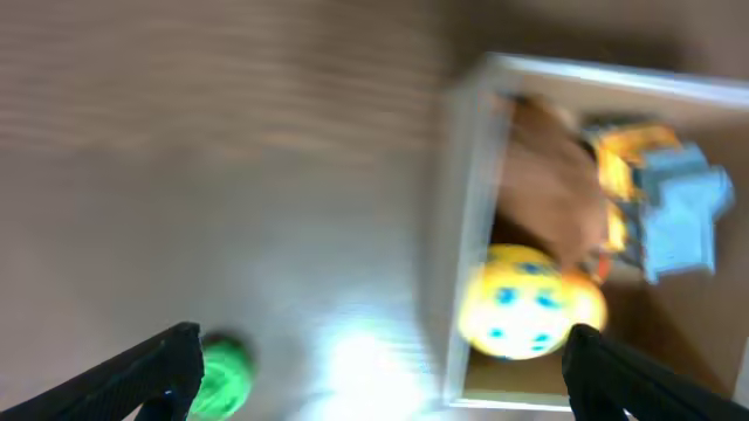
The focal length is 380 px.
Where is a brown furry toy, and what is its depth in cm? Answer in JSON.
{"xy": [550, 205], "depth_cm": 22.3}
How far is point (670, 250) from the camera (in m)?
0.24
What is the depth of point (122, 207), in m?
0.28
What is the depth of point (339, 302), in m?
0.30
